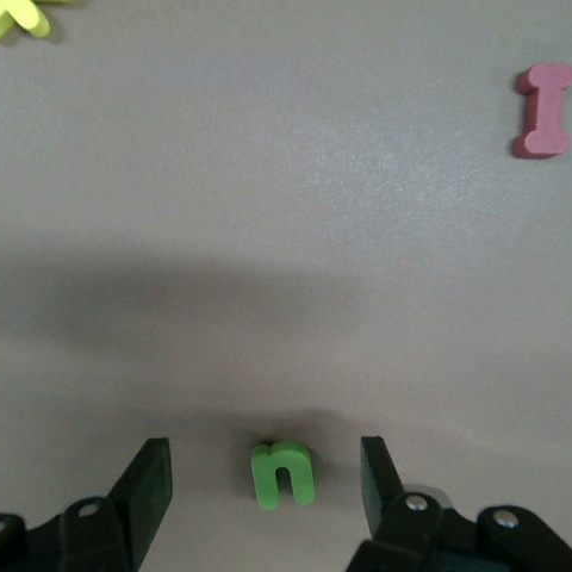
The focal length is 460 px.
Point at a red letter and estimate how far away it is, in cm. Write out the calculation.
Position in the image: (543, 110)
Edges: (541, 157), (546, 63)
Size in pixels = sqrt((546 - 541)^2 + (157 - 63)^2) = 94 px
Physical size ≈ 3.3 cm
Distance from the camera = focal length * physical size / size in pixels = 460 * 3.3 / 94 = 16.1 cm
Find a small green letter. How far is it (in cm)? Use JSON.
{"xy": [283, 453], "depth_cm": 17.7}
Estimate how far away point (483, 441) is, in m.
0.187
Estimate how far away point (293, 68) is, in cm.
16.8
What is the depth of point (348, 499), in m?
0.189
